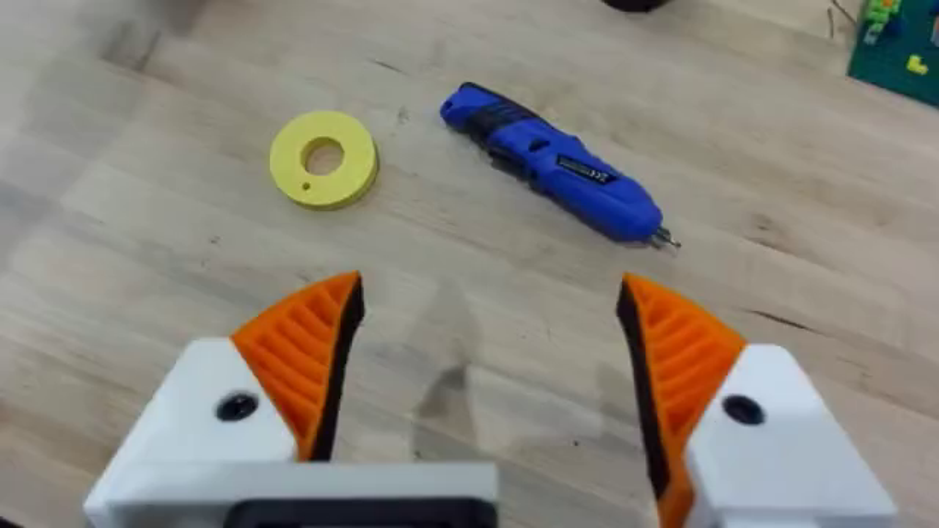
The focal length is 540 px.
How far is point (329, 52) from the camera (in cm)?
50.0
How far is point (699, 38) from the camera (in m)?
0.506
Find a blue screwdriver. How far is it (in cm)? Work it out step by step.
Pixel: (539, 153)
Edge pixels: (449, 97), (673, 237)
Span in the image = √((673 − 449)² + (237 − 97)²) = 264 px
Actual span ≈ 21.9 cm
Depth = focal length × actual span / span in the image = 540 × 21.9 / 264 = 44.8 cm
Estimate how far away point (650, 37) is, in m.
0.506
